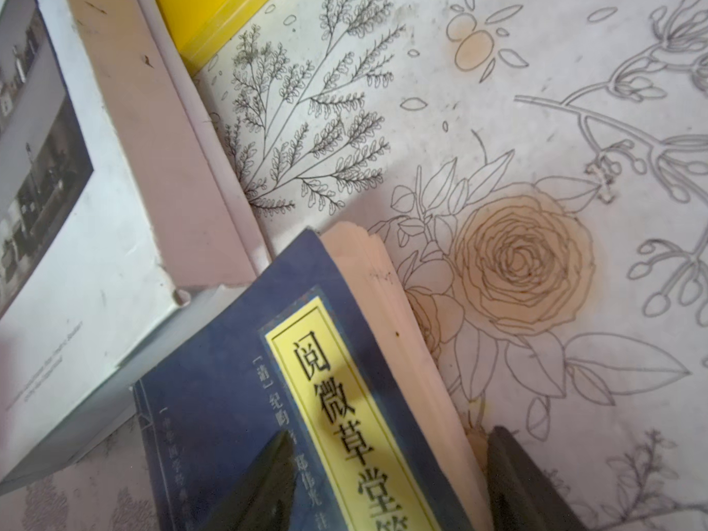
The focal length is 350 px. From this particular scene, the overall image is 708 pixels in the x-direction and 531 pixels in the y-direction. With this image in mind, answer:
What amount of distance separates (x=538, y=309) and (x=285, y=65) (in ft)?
0.449

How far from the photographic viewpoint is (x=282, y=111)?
15.0cm

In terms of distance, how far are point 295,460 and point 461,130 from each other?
10.4 cm

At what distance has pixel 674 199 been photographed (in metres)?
0.075

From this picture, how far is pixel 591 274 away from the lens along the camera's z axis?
8.3 centimetres

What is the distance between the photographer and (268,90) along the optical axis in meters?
0.155

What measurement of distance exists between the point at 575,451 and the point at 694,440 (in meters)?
0.025

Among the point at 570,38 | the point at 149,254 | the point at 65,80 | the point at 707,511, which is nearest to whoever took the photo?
the point at 707,511

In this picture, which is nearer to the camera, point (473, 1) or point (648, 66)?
point (648, 66)

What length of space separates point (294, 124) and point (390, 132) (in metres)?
0.047

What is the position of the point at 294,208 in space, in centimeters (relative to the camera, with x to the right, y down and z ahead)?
(-2.3, -2.2, 14.3)

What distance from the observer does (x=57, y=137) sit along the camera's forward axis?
146 millimetres

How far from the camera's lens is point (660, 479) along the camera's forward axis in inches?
2.88

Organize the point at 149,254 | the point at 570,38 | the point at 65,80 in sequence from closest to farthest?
the point at 570,38, the point at 149,254, the point at 65,80

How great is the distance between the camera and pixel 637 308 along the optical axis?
0.077 m

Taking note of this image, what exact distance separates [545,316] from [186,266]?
107mm

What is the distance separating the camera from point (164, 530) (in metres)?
0.145

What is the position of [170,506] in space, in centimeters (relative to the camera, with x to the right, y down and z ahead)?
(-6.9, 8.6, 14.4)

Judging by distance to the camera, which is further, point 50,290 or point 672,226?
point 50,290

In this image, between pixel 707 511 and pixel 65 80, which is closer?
pixel 707 511

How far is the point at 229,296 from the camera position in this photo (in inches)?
4.89

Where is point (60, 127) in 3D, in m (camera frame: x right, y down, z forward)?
(-0.112, -0.050, 0.145)

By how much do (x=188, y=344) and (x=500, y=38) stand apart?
0.147 metres
